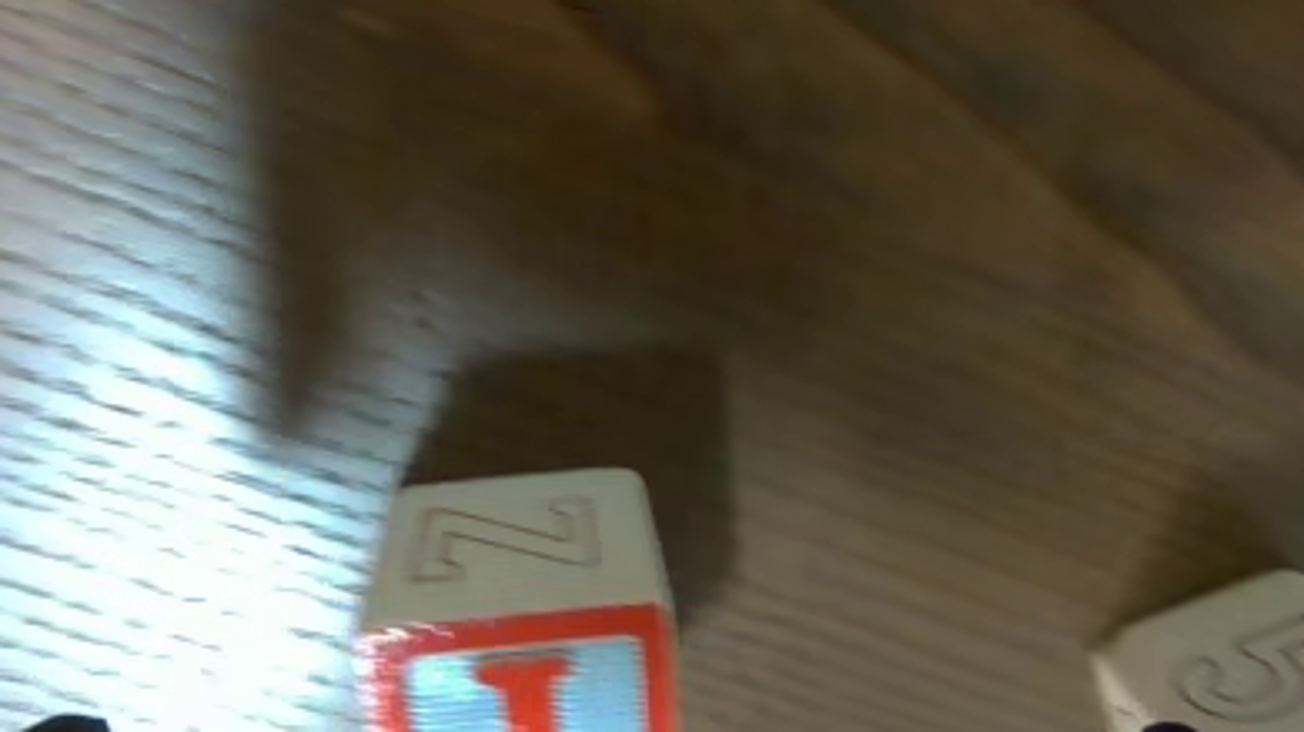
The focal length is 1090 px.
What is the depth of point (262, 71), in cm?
11.1
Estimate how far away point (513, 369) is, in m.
0.124
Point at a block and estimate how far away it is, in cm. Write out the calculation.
Pixel: (516, 643)
Endpoints: (364, 684), (673, 655)
Size in pixels = √((673 - 364)² + (684 - 655)²) = 310 px
True size ≈ 2.9 cm
Distance from the camera = focal length · true size / size in pixels = 1090 · 2.9 / 310 = 10.2 cm
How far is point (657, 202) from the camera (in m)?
0.119
